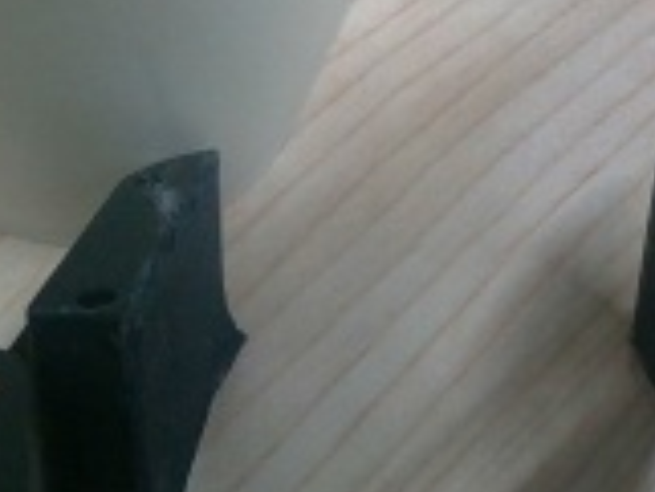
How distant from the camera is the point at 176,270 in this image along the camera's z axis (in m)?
0.079

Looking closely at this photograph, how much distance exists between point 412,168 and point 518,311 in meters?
0.024

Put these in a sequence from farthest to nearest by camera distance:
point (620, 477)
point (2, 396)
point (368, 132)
point (368, 132) → point (620, 477) → point (2, 396)

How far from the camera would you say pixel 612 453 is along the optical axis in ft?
0.333

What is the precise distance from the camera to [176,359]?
7.9 cm

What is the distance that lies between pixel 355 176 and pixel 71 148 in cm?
4.1

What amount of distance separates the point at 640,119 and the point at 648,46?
1.3 centimetres

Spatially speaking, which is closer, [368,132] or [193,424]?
[193,424]

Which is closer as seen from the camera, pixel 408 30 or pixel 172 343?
pixel 172 343

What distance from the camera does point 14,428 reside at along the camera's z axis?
0.206 feet

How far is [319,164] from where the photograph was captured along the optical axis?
0.390 ft

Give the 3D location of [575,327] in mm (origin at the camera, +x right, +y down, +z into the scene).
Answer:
(30, 10, 108)

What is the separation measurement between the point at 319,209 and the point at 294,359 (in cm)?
2.1

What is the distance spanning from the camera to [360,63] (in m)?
0.126

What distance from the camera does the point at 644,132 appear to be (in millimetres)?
120

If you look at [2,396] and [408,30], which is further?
[408,30]

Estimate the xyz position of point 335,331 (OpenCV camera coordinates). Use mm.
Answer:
(1, 10, 109)

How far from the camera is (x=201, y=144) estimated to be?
0.295 feet

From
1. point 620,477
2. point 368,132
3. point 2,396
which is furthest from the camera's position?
point 368,132

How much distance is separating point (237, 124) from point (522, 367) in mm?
44

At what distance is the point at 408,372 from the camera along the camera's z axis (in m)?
0.106

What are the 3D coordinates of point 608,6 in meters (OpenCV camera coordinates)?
(0.042, -0.036, 0.129)
